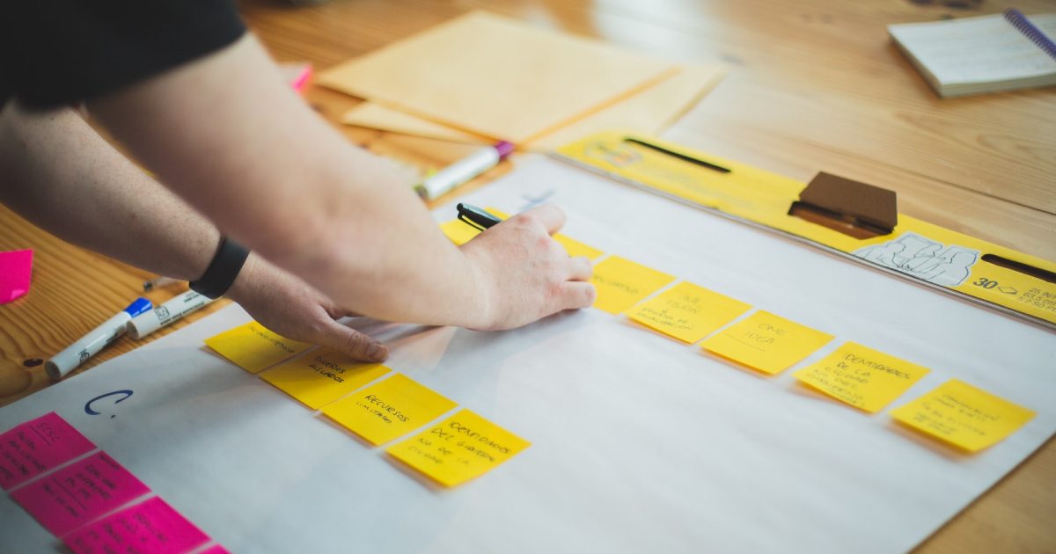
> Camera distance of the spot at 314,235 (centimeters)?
43.1
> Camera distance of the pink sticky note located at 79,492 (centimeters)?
53.9
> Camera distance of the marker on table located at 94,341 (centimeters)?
65.2
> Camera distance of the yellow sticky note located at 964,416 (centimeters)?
53.6
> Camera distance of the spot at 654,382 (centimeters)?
58.5
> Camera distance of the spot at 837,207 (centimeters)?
73.1
